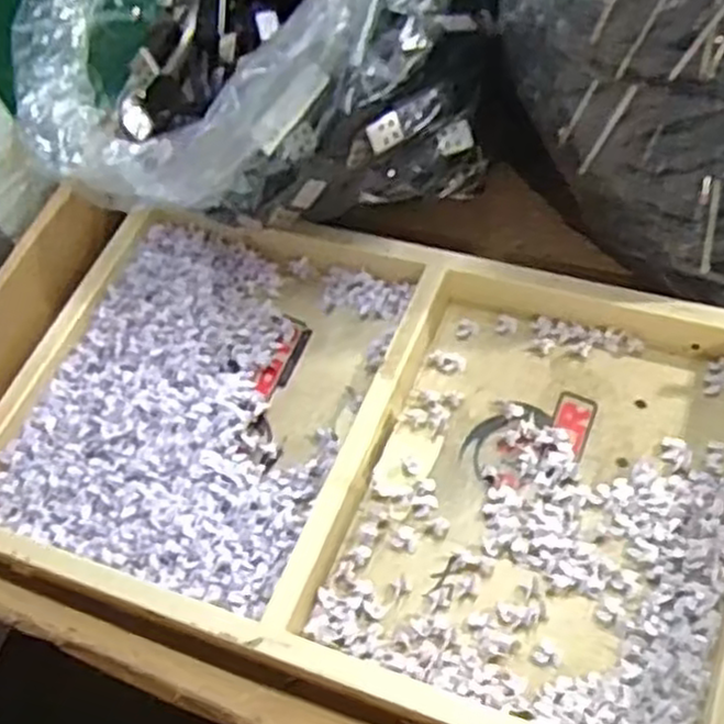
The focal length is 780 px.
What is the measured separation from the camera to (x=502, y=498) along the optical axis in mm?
306

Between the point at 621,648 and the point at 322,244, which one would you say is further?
the point at 322,244

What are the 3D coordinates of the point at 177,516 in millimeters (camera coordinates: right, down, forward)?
(-75, 65, 319)

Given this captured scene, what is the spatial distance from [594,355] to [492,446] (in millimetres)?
63

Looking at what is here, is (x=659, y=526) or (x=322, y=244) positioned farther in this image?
(x=322, y=244)

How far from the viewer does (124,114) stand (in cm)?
40.1

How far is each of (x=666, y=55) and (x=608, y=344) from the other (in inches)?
4.53

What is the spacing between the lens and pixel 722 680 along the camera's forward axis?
24.0cm

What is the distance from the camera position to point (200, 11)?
1.439ft

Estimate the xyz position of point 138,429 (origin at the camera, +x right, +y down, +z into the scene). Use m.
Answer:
(-0.096, 0.031, 0.343)

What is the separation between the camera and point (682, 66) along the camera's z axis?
277mm

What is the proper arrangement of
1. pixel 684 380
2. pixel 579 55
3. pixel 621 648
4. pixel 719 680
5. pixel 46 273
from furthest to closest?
pixel 46 273
pixel 684 380
pixel 579 55
pixel 621 648
pixel 719 680

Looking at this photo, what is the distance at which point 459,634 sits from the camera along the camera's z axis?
278 millimetres

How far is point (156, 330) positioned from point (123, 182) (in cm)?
6.4

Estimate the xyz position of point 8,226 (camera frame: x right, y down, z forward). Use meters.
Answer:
(-0.158, -0.057, 0.374)

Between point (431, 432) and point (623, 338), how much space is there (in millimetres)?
94

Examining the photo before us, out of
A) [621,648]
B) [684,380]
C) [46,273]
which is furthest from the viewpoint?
[46,273]

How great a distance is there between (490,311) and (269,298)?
0.351ft

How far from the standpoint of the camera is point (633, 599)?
276 mm

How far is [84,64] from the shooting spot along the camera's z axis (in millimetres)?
399

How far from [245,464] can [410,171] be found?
0.150 metres

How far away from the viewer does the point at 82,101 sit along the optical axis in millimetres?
389

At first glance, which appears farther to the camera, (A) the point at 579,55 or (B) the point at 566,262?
(B) the point at 566,262
